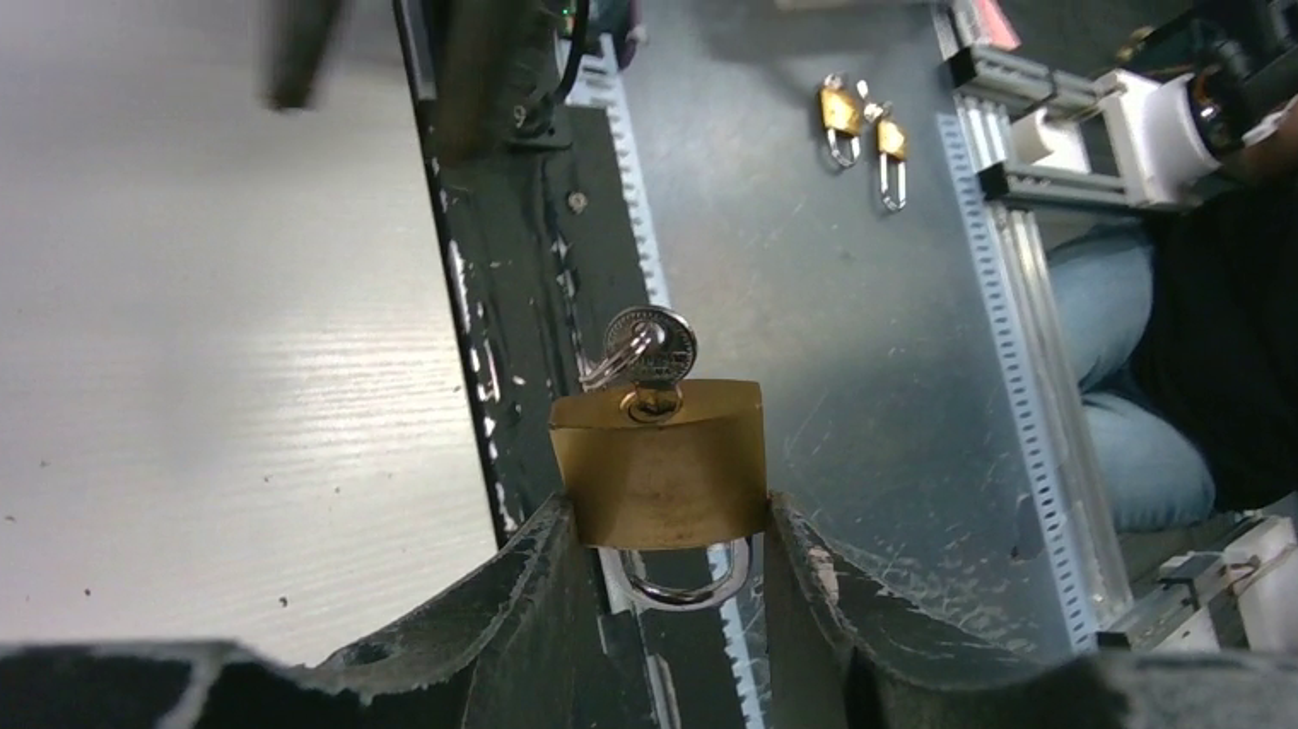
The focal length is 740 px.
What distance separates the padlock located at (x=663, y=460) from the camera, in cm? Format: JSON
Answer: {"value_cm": 12}
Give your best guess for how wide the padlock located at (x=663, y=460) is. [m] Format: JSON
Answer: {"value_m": 0.04}
